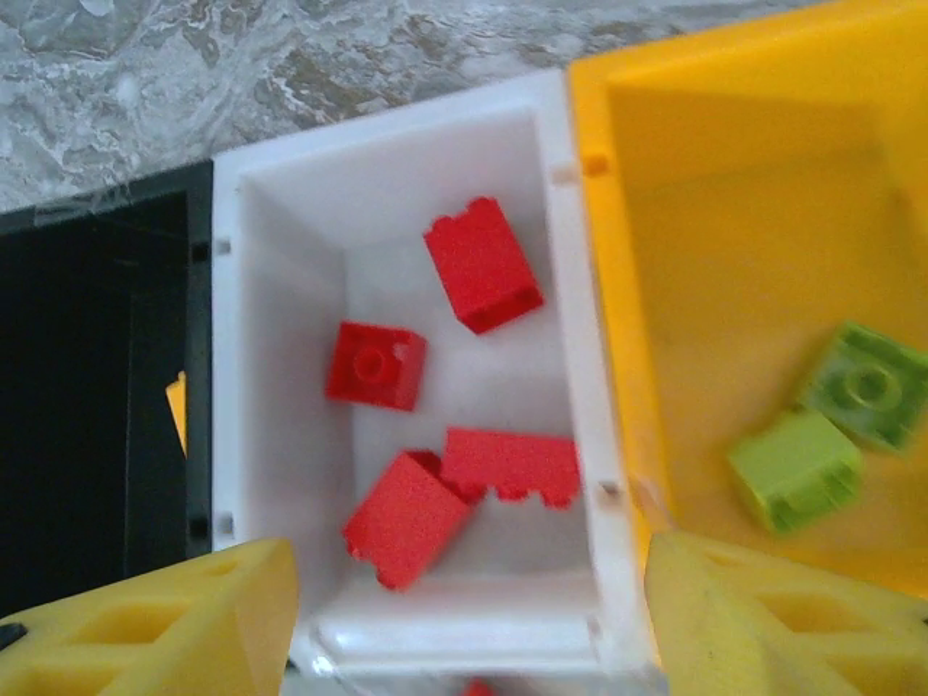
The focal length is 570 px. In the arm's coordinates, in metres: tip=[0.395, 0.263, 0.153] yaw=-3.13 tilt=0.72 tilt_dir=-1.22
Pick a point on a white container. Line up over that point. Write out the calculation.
White container: pixel (580, 363)
Going straight down, the gripper lands at: (570, 515)
Error right in the picture ≈ 0.014 m
Error up in the picture ≈ 0.043 m
Picture right, in the arm's axes = (cos(yaw), sin(yaw)) = (cos(-3.13), sin(-3.13)) = (-1.000, -0.012)
Picture up, in the arm's axes = (-sin(yaw), cos(yaw)) = (0.012, -1.000)
Move = error right · picture right + error up · picture up = 0.014 · (-1.000, -0.012) + 0.043 · (0.012, -1.000) = (-0.013, -0.043) m
New position = tip + move = (0.395, 0.263) + (-0.013, -0.043) = (0.382, 0.220) m
Distance to move = √((-0.013)² + (-0.043)²) = 0.045 m
Lined up before moving (within 0.02 m)? 0.045 ≥ 0.02, so no
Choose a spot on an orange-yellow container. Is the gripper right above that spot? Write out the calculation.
Orange-yellow container: pixel (725, 218)
Going straight down, the gripper lands at: (570, 515)
Error right in the picture ≈ 0.067 m
Error up in the picture ≈ 0.110 m
Picture right, in the arm's axes = (cos(yaw), sin(yaw)) = (cos(-3.13), sin(-3.13)) = (-1.000, -0.012)
Picture up, in the arm's axes = (-sin(yaw), cos(yaw)) = (0.012, -1.000)
Move = error right · picture right + error up · picture up = 0.067 · (-1.000, -0.012) + 0.110 · (0.012, -1.000) = (-0.066, -0.111) m
New position = tip + move = (0.395, 0.263) + (-0.066, -0.111) = (0.329, 0.152) m
Distance to move = √((-0.066)² + (-0.111)²) = 0.129 m
Lined up (within 0.02 m)? 0.129 ≥ 0.02, so no
